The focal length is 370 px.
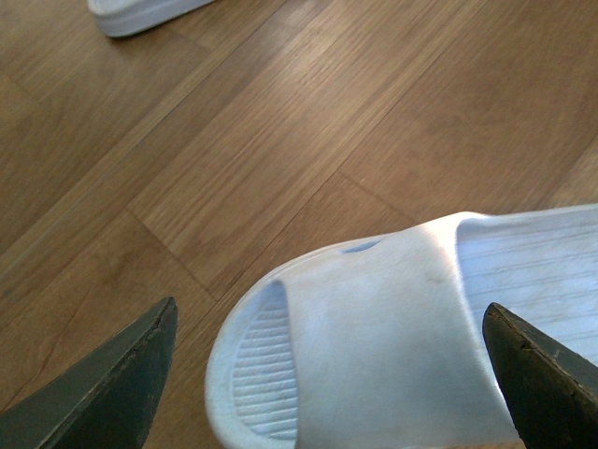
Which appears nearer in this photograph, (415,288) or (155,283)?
(415,288)

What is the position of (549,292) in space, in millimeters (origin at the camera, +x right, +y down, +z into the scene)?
(120, 30, 177)

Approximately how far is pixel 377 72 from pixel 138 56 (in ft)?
0.694

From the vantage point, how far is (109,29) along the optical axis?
1.101ft

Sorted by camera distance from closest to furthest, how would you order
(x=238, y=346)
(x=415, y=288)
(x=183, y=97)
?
(x=415, y=288)
(x=238, y=346)
(x=183, y=97)

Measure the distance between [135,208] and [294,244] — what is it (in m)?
0.120

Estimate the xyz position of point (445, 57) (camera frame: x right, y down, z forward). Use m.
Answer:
(0.103, -0.121, 0.261)

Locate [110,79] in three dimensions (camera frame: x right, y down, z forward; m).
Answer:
(-0.166, -0.132, 0.325)

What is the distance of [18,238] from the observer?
0.273 m

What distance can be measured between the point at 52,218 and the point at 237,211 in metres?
0.146

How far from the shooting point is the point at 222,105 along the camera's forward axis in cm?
28.3

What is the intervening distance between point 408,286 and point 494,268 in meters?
0.059

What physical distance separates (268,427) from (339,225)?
0.113 meters

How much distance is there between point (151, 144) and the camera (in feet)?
0.926

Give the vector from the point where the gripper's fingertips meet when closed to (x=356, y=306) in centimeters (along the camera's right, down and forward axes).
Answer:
(1.7, 1.1, 6.0)

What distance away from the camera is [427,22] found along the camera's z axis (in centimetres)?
27.7

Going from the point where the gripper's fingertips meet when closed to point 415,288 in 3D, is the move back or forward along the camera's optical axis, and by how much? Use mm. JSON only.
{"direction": "forward", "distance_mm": 52}

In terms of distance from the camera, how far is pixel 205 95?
291 mm

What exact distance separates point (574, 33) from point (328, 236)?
0.216 meters

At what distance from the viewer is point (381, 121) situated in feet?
0.813

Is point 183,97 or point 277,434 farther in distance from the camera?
point 183,97

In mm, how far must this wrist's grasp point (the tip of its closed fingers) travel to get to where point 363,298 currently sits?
64

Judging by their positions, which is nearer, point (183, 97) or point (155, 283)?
point (155, 283)

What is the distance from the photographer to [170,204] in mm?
256

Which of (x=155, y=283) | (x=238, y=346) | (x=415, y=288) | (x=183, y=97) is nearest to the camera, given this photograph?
(x=415, y=288)

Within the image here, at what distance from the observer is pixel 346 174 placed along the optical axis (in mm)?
237

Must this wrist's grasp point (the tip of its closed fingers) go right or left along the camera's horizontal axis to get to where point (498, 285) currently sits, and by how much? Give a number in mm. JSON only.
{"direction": "right", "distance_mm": 90}
